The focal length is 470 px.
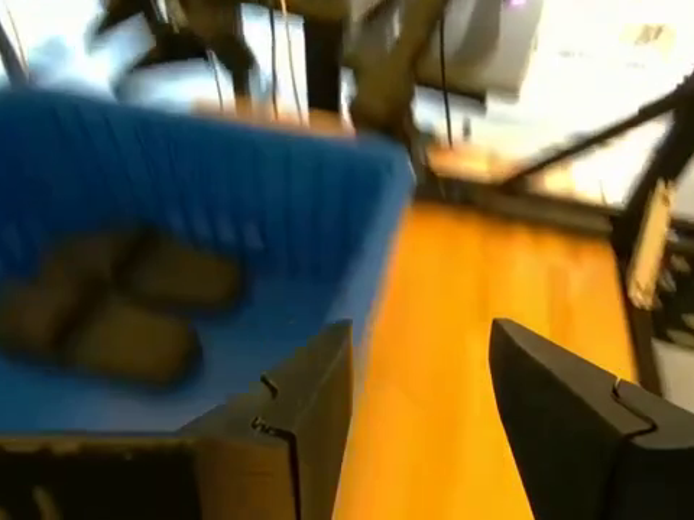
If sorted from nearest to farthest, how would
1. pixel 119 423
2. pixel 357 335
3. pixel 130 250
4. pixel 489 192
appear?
pixel 357 335 → pixel 119 423 → pixel 130 250 → pixel 489 192

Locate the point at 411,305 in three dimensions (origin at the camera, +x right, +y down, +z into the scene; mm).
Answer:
(80, 56, 572)

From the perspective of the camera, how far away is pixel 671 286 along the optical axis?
62.3 centimetres

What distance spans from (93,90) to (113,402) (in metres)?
0.312

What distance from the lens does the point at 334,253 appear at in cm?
52.7

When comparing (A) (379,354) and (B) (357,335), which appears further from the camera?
(A) (379,354)

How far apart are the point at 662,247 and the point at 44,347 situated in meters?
0.714

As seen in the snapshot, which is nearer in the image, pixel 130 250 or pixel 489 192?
pixel 130 250

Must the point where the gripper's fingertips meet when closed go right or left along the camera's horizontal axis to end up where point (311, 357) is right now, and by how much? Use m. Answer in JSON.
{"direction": "left", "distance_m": 0.022}

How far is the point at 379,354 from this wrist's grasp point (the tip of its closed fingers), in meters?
0.421

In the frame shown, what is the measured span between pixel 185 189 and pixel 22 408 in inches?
10.42

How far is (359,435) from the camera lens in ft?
1.488

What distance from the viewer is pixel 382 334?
54.0 centimetres

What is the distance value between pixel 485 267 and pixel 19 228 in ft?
1.857

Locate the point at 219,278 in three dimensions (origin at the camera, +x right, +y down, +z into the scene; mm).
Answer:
(-148, 21, 552)

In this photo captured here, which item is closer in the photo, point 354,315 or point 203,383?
point 354,315

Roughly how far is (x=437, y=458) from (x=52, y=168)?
0.525 meters

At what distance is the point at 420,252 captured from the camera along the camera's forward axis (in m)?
0.639

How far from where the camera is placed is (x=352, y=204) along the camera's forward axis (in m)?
0.476

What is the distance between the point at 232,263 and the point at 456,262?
0.958ft

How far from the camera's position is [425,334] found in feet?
1.779

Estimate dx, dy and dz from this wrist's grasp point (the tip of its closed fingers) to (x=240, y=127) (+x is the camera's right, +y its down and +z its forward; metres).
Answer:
(-0.117, -0.147, 0.347)

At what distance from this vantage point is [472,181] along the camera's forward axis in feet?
2.321

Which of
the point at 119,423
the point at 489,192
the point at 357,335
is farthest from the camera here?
the point at 489,192

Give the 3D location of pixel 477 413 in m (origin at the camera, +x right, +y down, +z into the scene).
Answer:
(0.135, 0.158, 0.472)

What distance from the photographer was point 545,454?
0.220 ft

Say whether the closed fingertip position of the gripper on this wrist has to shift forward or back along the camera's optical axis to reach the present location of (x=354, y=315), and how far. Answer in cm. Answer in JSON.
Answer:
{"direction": "forward", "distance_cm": 20.0}
